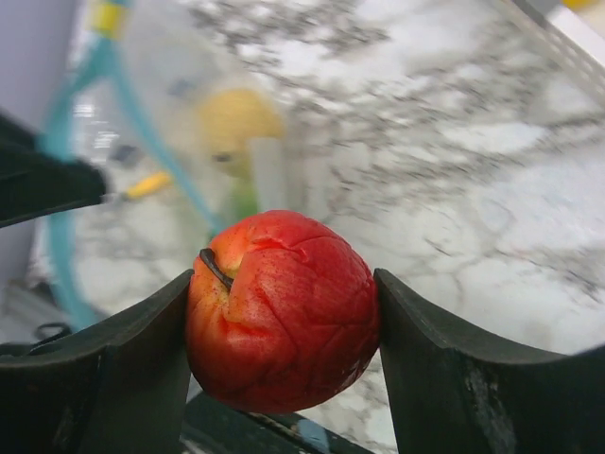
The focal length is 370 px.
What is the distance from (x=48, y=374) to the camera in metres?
0.054

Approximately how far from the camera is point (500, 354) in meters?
0.064

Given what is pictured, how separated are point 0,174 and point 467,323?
0.209 m

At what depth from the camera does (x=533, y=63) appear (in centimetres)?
29.1

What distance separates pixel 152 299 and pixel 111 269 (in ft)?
1.545

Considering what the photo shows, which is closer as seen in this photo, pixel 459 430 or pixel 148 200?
pixel 459 430

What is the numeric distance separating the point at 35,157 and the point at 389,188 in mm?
263

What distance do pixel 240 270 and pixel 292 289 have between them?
0.65 inches

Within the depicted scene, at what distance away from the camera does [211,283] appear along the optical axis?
4.28 inches

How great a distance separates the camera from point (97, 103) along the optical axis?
19.89 inches

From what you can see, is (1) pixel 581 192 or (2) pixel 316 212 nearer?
(1) pixel 581 192

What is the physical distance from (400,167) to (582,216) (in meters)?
0.143

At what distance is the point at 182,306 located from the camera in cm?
11.4

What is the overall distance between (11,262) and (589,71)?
0.832 m

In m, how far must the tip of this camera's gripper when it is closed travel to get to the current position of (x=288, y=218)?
0.038

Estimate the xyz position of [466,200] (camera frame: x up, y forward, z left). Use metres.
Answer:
(0.024, 0.307, -0.134)

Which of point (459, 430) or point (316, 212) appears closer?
point (459, 430)

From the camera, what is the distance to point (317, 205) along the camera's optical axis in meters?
0.373

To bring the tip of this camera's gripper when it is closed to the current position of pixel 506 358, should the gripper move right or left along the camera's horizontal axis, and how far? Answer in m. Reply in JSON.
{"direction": "right", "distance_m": 0.038}

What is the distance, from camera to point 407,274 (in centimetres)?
32.6

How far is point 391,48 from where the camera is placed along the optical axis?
34.8 cm

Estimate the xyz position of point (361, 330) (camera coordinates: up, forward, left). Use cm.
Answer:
(-3.0, 10.8, -1.7)

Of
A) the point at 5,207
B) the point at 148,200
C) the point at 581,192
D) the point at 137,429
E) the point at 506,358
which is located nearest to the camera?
the point at 506,358

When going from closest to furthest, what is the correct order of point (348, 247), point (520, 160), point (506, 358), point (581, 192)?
1. point (506, 358)
2. point (348, 247)
3. point (581, 192)
4. point (520, 160)

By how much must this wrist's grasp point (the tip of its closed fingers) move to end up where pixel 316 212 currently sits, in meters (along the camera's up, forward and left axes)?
(0.036, 0.224, -0.017)

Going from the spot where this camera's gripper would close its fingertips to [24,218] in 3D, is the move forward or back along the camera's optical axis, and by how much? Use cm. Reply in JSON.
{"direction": "forward", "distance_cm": 3.9}

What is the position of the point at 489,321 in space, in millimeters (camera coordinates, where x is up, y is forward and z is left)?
(-73, 293, -147)
